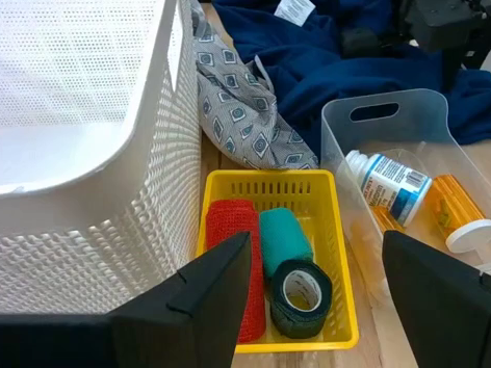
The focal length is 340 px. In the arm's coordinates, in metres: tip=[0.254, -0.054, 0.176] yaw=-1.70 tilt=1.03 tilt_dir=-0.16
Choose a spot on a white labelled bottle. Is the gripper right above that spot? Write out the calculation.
White labelled bottle: at (390, 186)
Where the gripper would land: (294, 352)
Offset right in the picture: about 0.093 m
Offset up in the picture: about 0.146 m
Picture right, in the arm's axes = (cos(yaw), sin(yaw)) = (cos(-1.70), sin(-1.70)) = (-0.129, -0.992)
Picture up, in the arm's axes = (-sin(yaw), cos(yaw)) = (0.992, -0.129)
Move = offset right * picture right + offset up * picture up = 0.093 * (-0.129, -0.992) + 0.146 * (0.992, -0.129) = (0.133, -0.111) m
Goal = tip + move = (0.254, -0.054) + (0.133, -0.111) = (0.387, -0.165) m
Distance to move = sqrt(0.133^2 + (-0.111)^2) = 0.173 m
Lined up (within 0.02 m)? 0.173 >= 0.02, so no
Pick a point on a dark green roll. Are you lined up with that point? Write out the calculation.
Dark green roll: at (299, 291)
Where the gripper would land: (294, 352)
Offset right in the picture: about 0.004 m
Offset up in the picture: about 0.045 m
Picture right, in the arm's axes = (cos(yaw), sin(yaw)) = (cos(-1.70), sin(-1.70)) = (-0.129, -0.992)
Picture up, in the arm's axes = (-sin(yaw), cos(yaw)) = (0.992, -0.129)
Move = offset right * picture right + offset up * picture up = 0.004 * (-0.129, -0.992) + 0.045 * (0.992, -0.129) = (0.044, -0.010) m
Goal = tip + move = (0.254, -0.054) + (0.044, -0.010) = (0.298, -0.064) m
Distance to move = sqrt(0.044^2 + (-0.010)^2) = 0.045 m
Lined up (within 0.02 m)? 0.045 >= 0.02, so no
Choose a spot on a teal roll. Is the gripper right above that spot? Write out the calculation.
Teal roll: at (284, 235)
Where the gripper would land: (294, 352)
Offset right in the picture: about -0.007 m
Offset up in the picture: about 0.092 m
Picture right, in the arm's axes = (cos(yaw), sin(yaw)) = (cos(-1.70), sin(-1.70)) = (-0.129, -0.992)
Picture up, in the arm's axes = (-sin(yaw), cos(yaw)) = (0.992, -0.129)
Move = offset right * picture right + offset up * picture up = -0.007 * (-0.129, -0.992) + 0.092 * (0.992, -0.129) = (0.092, -0.005) m
Goal = tip + move = (0.254, -0.054) + (0.092, -0.005) = (0.346, -0.059) m
Distance to move = sqrt(0.092^2 + (-0.005)^2) = 0.092 m
Lined up (within 0.02 m)? 0.092 >= 0.02, so no
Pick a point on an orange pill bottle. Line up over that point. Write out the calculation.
Orange pill bottle: at (460, 211)
Where the gripper would land: (294, 352)
Offset right in the picture: about 0.161 m
Offset up in the picture: about 0.128 m
Picture right, in the arm's axes = (cos(yaw), sin(yaw)) = (cos(-1.70), sin(-1.70)) = (-0.129, -0.992)
Picture up, in the arm's axes = (-sin(yaw), cos(yaw)) = (0.992, -0.129)
Move = offset right * picture right + offset up * picture up = 0.161 * (-0.129, -0.992) + 0.128 * (0.992, -0.129) = (0.106, -0.176) m
Goal = tip + move = (0.254, -0.054) + (0.106, -0.176) = (0.360, -0.230) m
Distance to move = sqrt(0.106^2 + (-0.176)^2) = 0.205 m
Lined up to begin with (within 0.02 m)? 0.205 >= 0.02, so no
